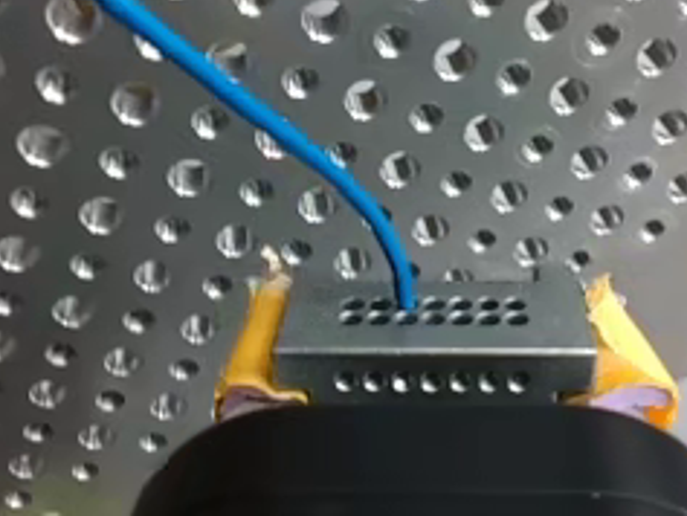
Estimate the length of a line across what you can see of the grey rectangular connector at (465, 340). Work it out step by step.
Physical size ~ 4.0 cm
Opposite edges: (275, 347), (588, 336)
Apparent size = sqrt((588 - 275)**2 + (347 - 336)**2) = 313 px
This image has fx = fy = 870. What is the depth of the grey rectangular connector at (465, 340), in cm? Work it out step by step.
Distance from the camera = focal length * physical size / apparent size = 870 * 4.0 / 313 = 11.1 cm
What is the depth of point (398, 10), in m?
0.17
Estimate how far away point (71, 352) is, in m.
0.21
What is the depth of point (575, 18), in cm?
17.9
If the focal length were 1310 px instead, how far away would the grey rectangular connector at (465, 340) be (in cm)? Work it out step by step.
Distance from the camera = focal length * physical size / apparent size = 1310 * 4.0 / 313 = 16.7 cm
